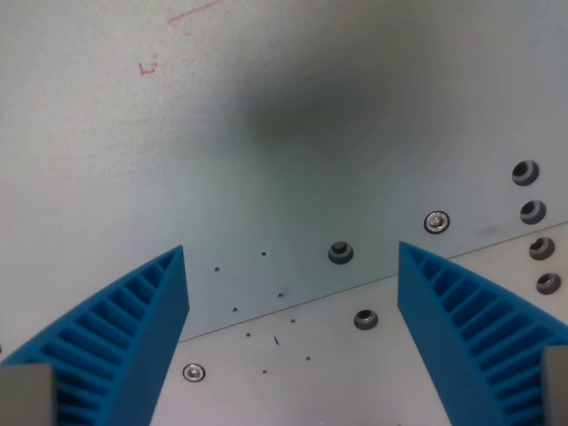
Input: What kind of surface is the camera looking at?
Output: It is a pale grey, flat surface with holes in it.
Input: What depth would a depth sensor at the camera report for point x=160, y=153, in mm? Just the number.
Output: 358
Input: Give me the depth of point x=45, y=224. Give it in mm. Just the number.
Output: 379
Input: depth of the pale grey metal tabletop @ x=293, y=106
Give it in mm. Just the number.
Output: 347
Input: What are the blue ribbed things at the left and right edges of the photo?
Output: They are the fingers of the gripper.
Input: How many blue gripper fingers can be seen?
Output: Two.
Input: I'd like the distance from the camera to point x=126, y=120. Give it in mm. Just the number.
Output: 349
